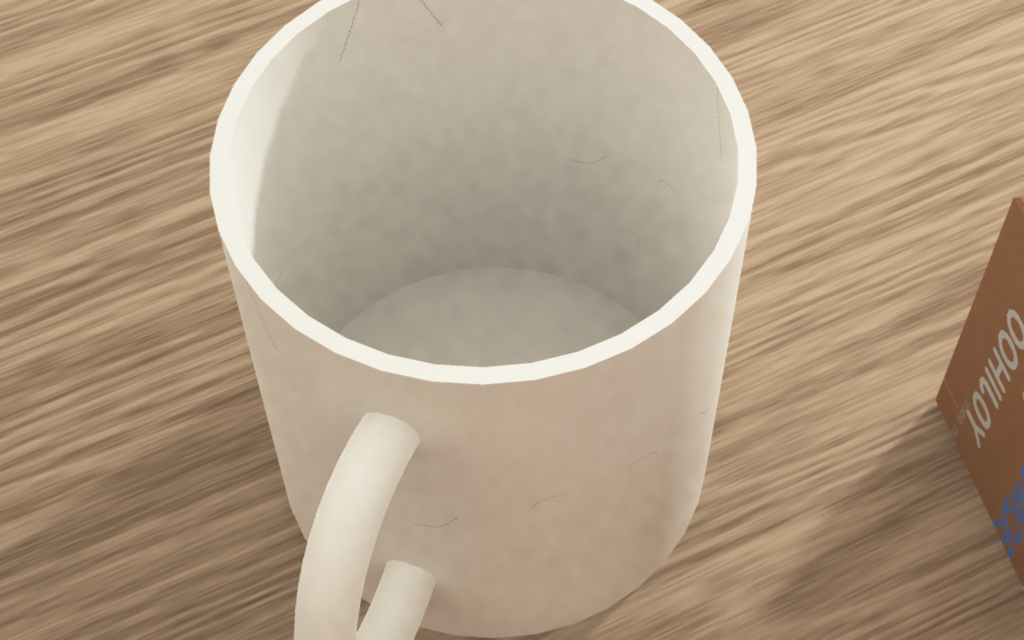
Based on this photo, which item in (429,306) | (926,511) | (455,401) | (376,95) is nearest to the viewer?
(455,401)

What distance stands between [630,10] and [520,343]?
0.304 ft

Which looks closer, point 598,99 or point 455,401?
point 455,401

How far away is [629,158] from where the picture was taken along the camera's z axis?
327 millimetres

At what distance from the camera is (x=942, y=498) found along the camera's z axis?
346 mm

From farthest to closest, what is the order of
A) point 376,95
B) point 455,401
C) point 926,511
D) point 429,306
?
point 429,306
point 926,511
point 376,95
point 455,401

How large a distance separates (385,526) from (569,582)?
39 mm

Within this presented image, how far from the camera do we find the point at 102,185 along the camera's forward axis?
1.292ft

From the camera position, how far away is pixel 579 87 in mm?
319

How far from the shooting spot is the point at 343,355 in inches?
9.99

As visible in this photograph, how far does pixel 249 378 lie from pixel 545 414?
121mm

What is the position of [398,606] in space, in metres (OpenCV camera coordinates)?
(-0.021, 0.052, 0.305)

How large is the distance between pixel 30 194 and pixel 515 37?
0.461 feet

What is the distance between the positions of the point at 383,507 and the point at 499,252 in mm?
122

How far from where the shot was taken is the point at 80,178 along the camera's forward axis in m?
0.395

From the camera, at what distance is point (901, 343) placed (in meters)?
0.367

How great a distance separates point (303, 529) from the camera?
338 mm

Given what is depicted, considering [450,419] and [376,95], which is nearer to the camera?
[450,419]

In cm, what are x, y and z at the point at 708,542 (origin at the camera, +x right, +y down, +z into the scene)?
(4.0, 4.5, 34.1)

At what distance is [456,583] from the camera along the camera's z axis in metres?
0.310

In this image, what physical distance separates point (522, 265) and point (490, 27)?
0.075 m

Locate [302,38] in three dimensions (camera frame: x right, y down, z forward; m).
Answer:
(-0.036, -0.049, 0.292)
